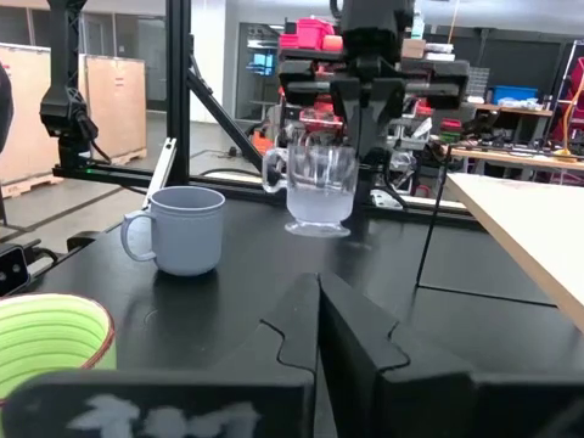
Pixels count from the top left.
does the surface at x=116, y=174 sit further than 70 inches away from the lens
no
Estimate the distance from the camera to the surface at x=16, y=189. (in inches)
roughly 121.8 inches
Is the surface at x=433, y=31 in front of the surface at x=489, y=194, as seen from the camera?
no
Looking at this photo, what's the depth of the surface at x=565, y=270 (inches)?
roughly 8.9 inches
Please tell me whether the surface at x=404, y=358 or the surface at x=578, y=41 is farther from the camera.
the surface at x=578, y=41
